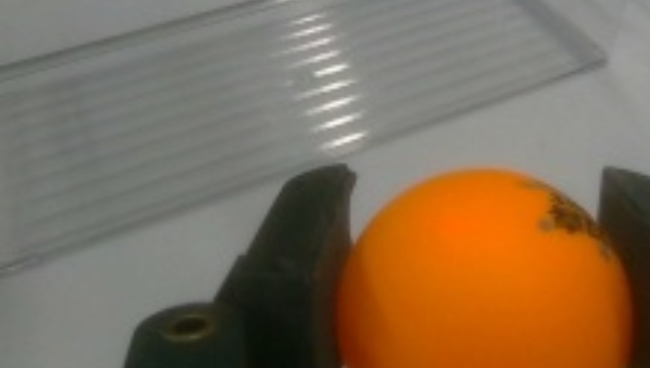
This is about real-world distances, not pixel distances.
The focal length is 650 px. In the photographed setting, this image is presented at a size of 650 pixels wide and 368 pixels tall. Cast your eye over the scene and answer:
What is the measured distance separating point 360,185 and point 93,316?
9.5cm

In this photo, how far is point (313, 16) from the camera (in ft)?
0.674

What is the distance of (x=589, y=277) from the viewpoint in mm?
66

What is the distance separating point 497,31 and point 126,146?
0.534ft

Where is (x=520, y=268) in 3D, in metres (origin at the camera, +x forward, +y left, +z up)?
(0.063, -0.020, -0.008)

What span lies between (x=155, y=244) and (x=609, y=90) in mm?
185

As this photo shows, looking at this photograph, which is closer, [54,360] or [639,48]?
[54,360]

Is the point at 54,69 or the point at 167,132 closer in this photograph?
the point at 54,69

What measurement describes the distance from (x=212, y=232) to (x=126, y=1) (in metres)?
0.110

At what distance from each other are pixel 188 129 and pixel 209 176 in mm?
27

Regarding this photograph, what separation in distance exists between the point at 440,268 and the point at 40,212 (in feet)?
0.663

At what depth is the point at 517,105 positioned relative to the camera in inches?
9.93

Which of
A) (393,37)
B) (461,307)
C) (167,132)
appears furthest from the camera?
(393,37)

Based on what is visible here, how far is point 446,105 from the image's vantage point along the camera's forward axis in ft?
0.834

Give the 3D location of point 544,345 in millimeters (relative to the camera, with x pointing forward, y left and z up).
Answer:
(61, -22, -16)

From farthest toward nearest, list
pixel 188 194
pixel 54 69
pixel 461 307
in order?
1. pixel 188 194
2. pixel 54 69
3. pixel 461 307

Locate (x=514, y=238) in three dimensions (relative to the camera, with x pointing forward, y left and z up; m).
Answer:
(0.064, -0.020, -0.006)

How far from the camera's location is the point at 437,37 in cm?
28.2

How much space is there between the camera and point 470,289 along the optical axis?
63 mm

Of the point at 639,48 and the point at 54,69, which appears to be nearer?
the point at 54,69

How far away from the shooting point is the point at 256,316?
7.0cm

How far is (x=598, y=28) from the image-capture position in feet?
0.863

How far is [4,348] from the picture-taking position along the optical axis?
204 mm
